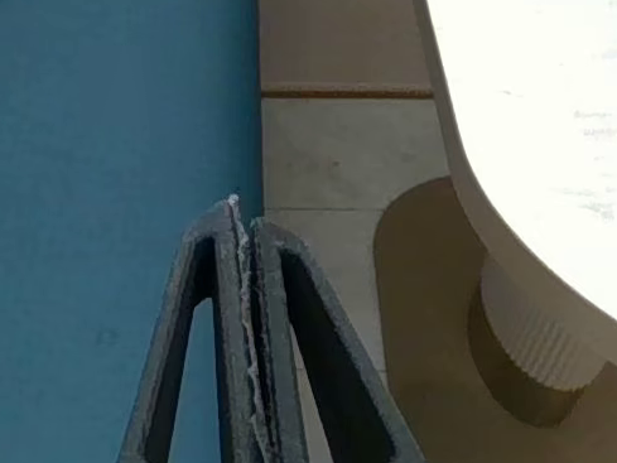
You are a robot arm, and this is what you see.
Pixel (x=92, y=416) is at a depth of 0.659 meters.
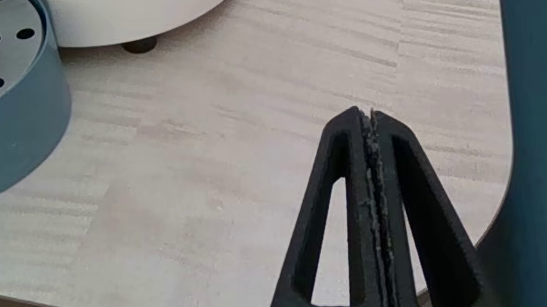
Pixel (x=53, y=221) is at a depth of 0.267 meters.
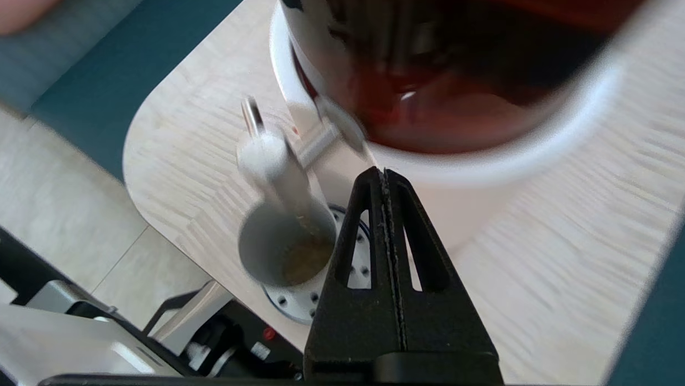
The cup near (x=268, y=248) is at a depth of 0.295 meters.
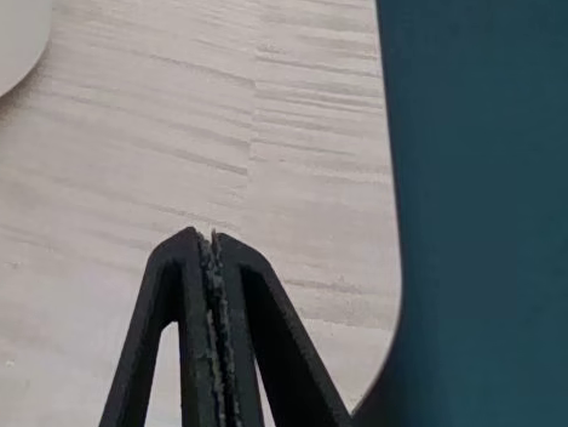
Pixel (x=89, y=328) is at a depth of 0.274 meters.
